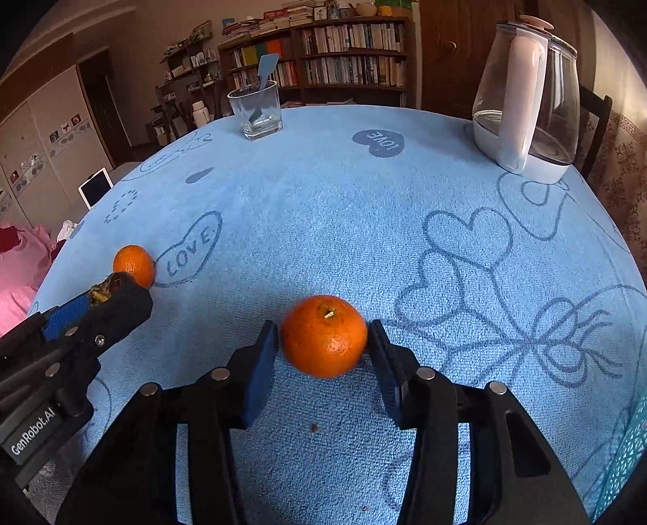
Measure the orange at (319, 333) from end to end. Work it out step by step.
Actual size ≈ 3.7 cm
Edges: (287, 316), (360, 355)
Size in pixels = sqrt((360 - 287)^2 + (355 - 316)^2) = 83 px
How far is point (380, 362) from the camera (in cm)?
9.3
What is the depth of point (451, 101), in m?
1.28
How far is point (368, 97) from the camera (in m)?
1.48
